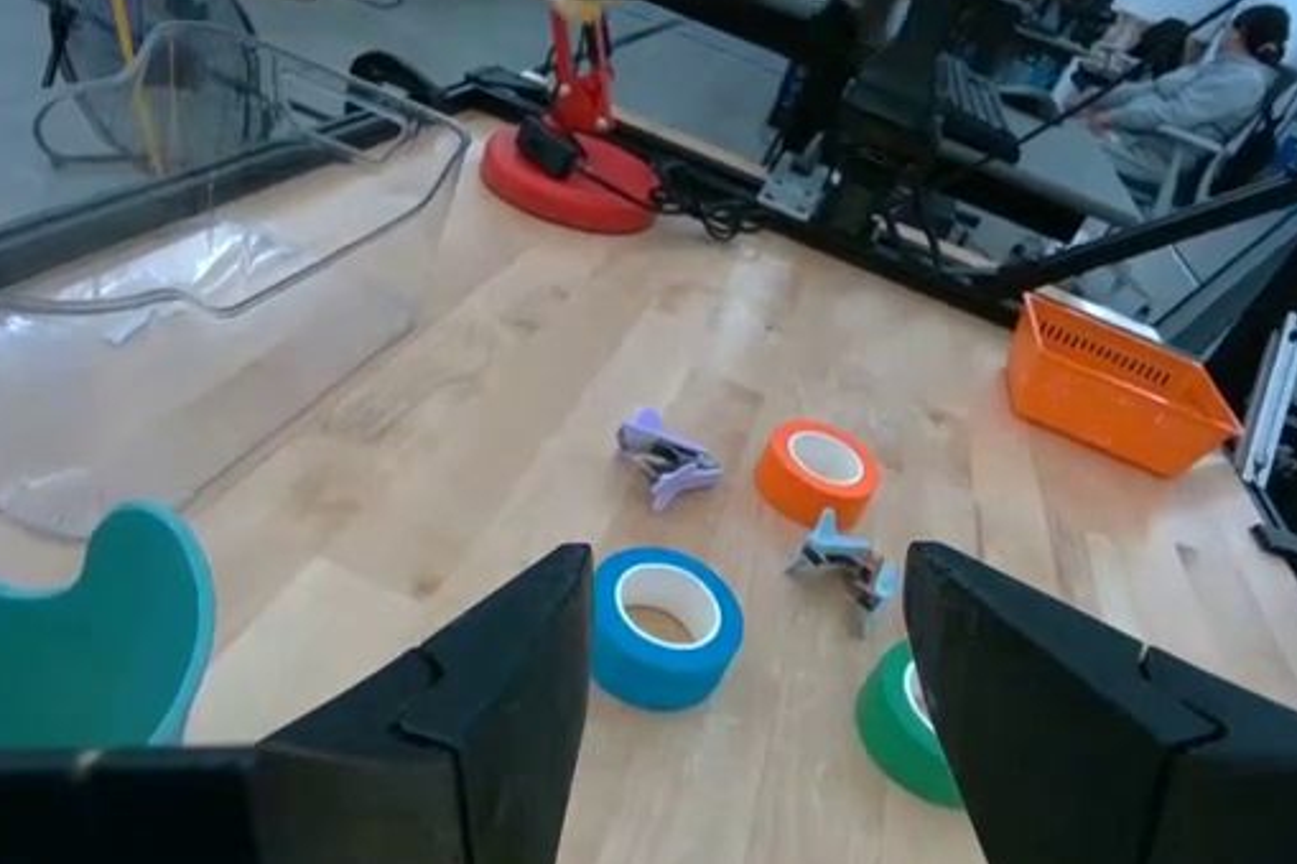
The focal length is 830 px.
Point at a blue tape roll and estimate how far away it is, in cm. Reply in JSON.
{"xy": [658, 674], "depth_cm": 29.8}
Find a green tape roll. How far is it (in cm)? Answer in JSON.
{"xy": [893, 720], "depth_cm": 31.5}
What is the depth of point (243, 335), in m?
0.30
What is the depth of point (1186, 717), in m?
0.06
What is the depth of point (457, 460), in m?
0.39
